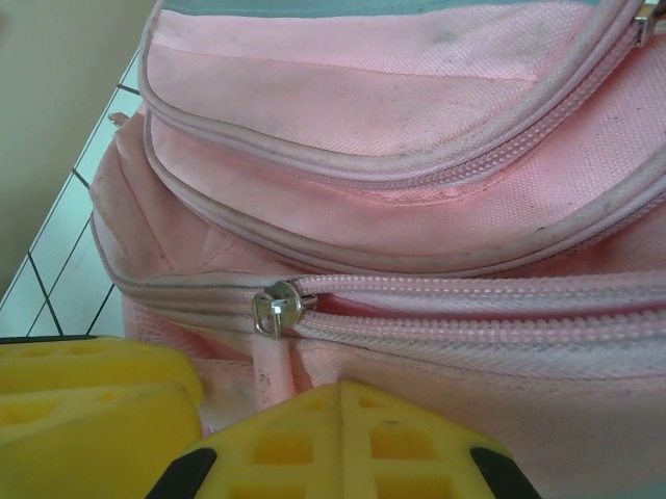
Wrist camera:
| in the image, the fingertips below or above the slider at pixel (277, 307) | below |
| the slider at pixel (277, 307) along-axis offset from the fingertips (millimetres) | 24 |
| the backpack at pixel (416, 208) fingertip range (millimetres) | 57 |
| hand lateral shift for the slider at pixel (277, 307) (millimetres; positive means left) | +17 |
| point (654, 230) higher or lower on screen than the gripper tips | higher |
